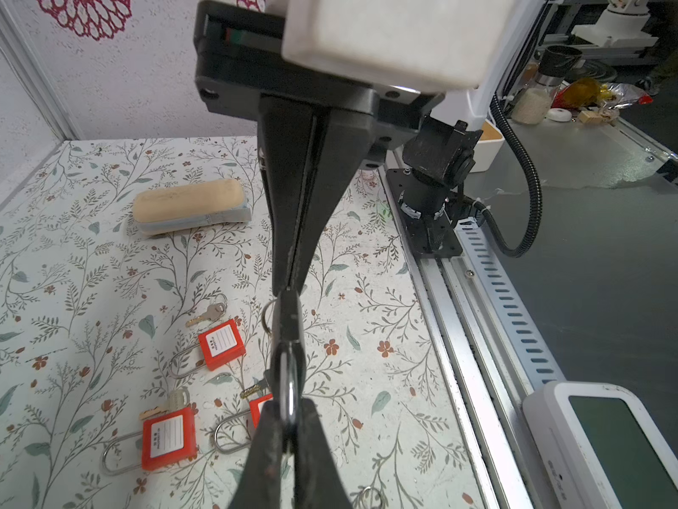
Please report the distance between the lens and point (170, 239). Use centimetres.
Roughly 41.7 centimetres.
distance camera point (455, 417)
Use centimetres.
Roughly 31.9 centimetres.
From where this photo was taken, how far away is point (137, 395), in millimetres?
Roughly 280 millimetres.
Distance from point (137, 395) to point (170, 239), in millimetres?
Roughly 223 millimetres.
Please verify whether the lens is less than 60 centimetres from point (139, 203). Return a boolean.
True
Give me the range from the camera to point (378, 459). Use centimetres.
Roughly 28.4 centimetres.
